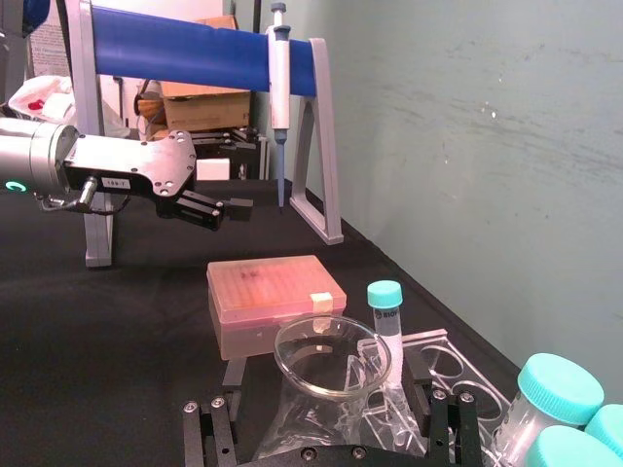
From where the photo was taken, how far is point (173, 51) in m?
0.419

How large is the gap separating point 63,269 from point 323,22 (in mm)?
1075

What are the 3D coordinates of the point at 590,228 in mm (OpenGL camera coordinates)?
(404, 9, -547)

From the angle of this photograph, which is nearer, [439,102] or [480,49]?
[480,49]

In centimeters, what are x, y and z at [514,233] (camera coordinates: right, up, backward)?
(35.3, 0.3, -65.8)

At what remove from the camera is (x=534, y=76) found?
60.2 cm

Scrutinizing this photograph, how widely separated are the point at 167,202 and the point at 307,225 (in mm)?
339

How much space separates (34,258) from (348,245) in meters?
0.397

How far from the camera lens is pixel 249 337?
330 millimetres

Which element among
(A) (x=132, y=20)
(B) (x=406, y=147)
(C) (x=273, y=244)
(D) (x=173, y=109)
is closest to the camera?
(A) (x=132, y=20)

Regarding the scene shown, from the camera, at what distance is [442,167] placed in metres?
0.795

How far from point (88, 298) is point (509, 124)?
0.673m

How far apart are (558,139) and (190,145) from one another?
545mm

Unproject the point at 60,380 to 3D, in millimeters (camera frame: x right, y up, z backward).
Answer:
(-192, -113, -292)

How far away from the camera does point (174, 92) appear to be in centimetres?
147.6

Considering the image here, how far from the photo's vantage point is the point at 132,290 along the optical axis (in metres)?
0.407

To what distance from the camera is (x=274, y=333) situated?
1.110 feet

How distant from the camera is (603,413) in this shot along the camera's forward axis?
0.547 feet

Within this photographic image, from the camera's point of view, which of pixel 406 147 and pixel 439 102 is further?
pixel 406 147

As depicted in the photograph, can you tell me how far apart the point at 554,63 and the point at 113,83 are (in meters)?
2.276

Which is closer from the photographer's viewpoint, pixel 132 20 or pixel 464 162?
pixel 132 20

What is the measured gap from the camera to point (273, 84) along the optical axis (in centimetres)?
46.1

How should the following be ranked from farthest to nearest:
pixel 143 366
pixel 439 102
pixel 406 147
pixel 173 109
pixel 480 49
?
pixel 173 109, pixel 406 147, pixel 439 102, pixel 480 49, pixel 143 366
